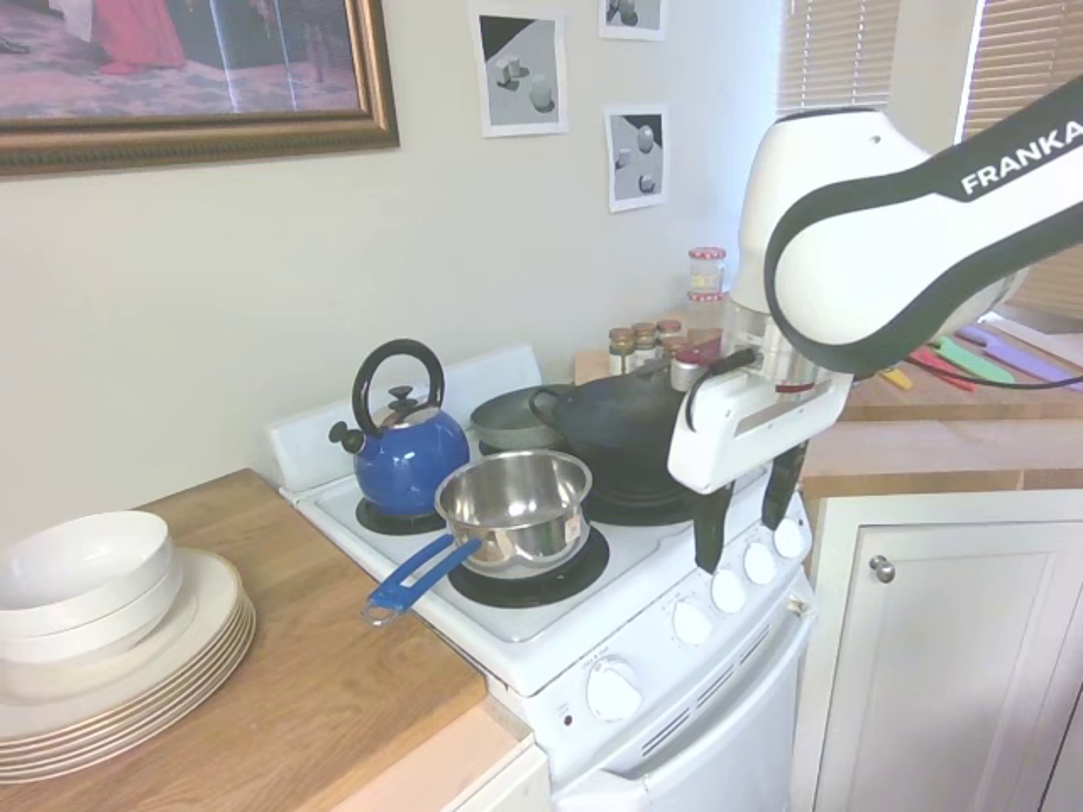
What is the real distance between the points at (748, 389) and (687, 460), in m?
0.066
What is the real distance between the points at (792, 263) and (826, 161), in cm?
11.0
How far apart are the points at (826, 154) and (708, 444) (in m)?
0.199
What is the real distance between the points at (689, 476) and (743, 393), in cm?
7.0
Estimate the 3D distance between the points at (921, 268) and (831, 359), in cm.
7.0
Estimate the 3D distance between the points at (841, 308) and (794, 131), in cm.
15.5
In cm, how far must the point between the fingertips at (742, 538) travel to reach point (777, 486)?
5.7
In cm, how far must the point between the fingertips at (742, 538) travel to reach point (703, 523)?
6.4
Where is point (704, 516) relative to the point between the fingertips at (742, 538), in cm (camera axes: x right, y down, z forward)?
-4.4, -2.7, -4.6
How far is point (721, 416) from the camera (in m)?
0.457
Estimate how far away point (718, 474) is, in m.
0.482
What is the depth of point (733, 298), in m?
0.496
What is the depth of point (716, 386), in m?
0.464
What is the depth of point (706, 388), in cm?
45.8
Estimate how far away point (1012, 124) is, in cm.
28.2
